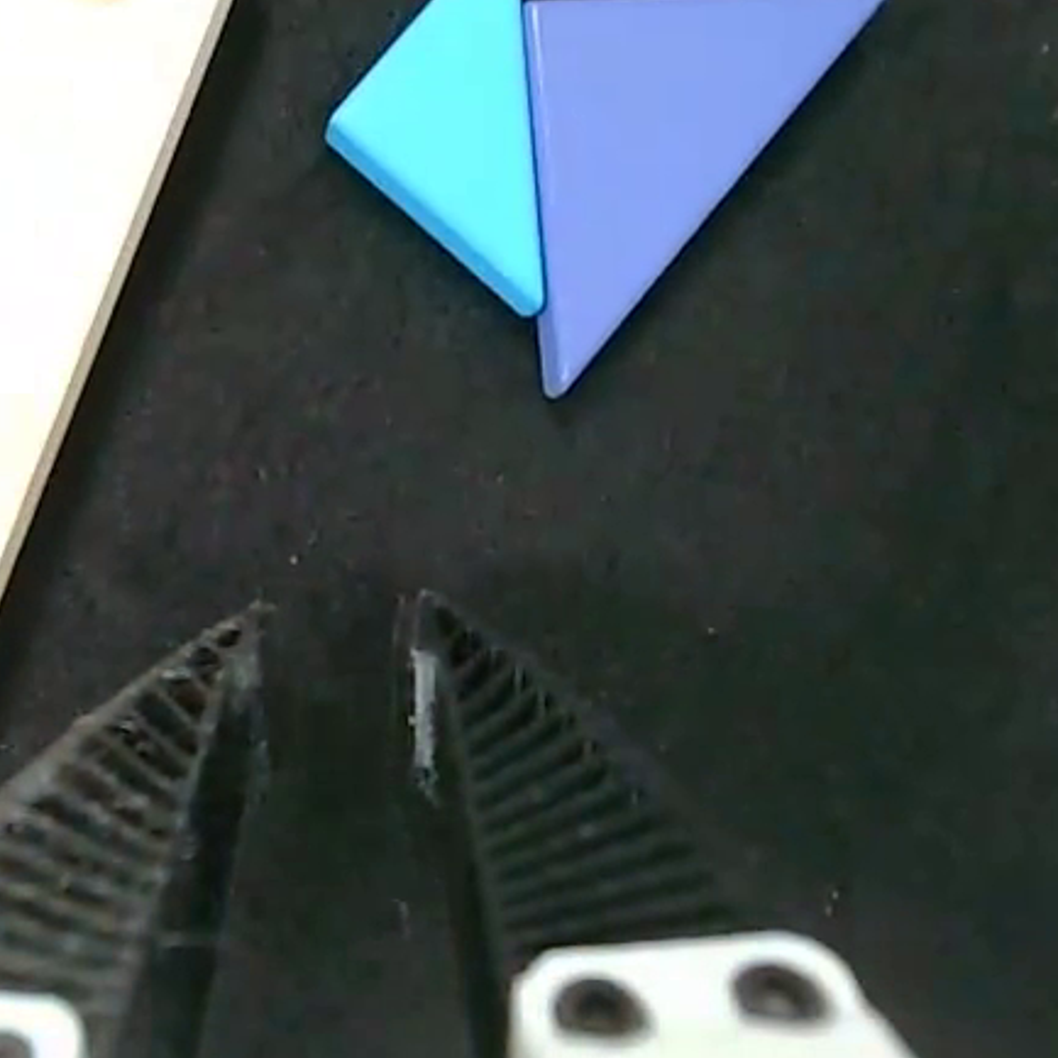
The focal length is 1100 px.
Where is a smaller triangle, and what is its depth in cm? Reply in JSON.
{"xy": [448, 108], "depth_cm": 13.8}
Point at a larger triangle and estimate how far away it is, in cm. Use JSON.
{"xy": [680, 123], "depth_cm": 14.2}
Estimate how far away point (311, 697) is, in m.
0.14
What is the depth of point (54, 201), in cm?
13.9
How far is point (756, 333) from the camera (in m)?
0.15
